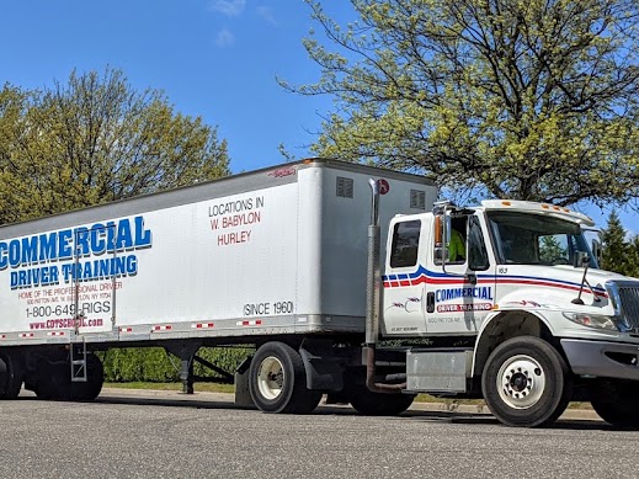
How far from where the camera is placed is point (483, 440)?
1079 centimetres

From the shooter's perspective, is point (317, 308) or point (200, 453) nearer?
point (200, 453)

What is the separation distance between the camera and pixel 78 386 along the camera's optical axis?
22515 mm

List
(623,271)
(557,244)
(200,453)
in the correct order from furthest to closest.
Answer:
(623,271)
(557,244)
(200,453)

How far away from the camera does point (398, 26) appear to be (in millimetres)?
22798

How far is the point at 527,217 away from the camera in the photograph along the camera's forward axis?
14.4m

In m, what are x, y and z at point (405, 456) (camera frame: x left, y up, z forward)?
(-0.69, -1.73, 9.45)

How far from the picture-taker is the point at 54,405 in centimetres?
1953

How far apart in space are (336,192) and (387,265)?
1212 millimetres

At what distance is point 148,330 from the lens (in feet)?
61.0

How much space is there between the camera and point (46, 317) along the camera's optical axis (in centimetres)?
2120

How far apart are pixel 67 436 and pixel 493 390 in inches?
185

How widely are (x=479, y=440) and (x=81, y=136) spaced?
28.6 m

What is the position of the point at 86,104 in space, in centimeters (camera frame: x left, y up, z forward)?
(737, 430, 3801)

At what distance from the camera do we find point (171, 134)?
125 feet

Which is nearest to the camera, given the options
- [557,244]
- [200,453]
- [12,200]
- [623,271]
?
[200,453]

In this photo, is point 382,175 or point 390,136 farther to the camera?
point 390,136

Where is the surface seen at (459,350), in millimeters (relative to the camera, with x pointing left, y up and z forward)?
(-1677, -1324, 14109)

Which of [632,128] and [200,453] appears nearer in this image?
[200,453]

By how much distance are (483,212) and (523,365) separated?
6.68ft

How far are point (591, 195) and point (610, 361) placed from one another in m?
10.6

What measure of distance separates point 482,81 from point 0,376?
10620 mm

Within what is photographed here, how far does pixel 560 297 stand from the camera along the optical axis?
43.2 ft
